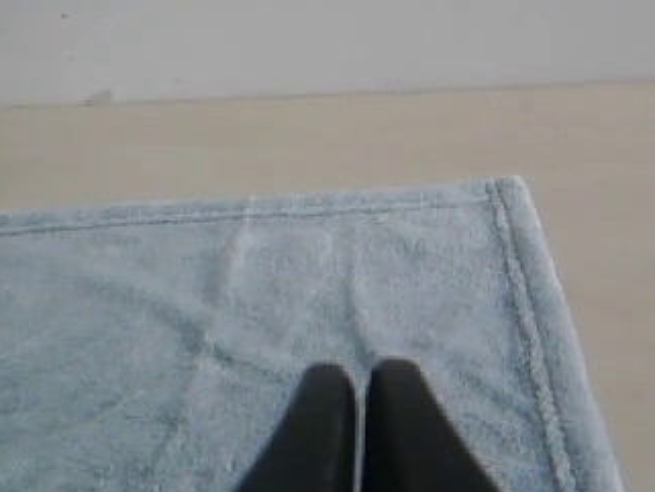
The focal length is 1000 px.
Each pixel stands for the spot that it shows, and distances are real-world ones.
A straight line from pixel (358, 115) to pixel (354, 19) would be 64 mm long.
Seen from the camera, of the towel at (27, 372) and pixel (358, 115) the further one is pixel (358, 115).
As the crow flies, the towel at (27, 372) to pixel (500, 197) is 260 mm.
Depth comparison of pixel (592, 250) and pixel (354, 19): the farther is pixel (354, 19).
